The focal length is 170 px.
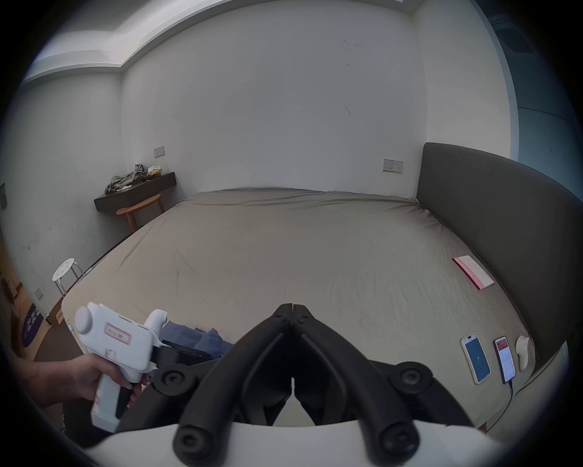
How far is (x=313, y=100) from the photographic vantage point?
101.5cm

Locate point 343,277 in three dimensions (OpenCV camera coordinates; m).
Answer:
(0.167, 0.139, 0.521)

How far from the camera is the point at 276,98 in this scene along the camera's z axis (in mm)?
1038

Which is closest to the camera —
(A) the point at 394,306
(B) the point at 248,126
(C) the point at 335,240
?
(A) the point at 394,306

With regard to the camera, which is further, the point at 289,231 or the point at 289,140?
the point at 289,140

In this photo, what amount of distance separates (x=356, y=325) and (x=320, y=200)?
89.2 cm

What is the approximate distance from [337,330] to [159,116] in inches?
85.58

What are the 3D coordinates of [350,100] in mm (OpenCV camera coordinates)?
(437, -975, 969)

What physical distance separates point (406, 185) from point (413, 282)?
1077mm

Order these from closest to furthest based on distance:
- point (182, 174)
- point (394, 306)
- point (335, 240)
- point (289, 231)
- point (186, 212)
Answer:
point (394, 306) → point (335, 240) → point (289, 231) → point (186, 212) → point (182, 174)

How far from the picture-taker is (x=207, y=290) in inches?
18.81

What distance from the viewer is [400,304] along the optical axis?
0.406 meters

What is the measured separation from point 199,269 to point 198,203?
84.5cm

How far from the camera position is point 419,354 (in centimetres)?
26.5

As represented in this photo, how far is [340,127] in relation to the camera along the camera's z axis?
108.9cm

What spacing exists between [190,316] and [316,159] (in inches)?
49.38

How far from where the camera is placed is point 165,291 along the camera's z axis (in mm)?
457

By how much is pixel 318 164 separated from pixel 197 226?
3.152ft

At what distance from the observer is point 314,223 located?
855 millimetres

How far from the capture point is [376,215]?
3.047 ft

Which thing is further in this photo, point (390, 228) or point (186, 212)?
point (186, 212)

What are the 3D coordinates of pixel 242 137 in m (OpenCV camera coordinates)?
(-0.391, -0.775, 1.222)

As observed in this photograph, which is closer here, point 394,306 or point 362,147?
point 394,306
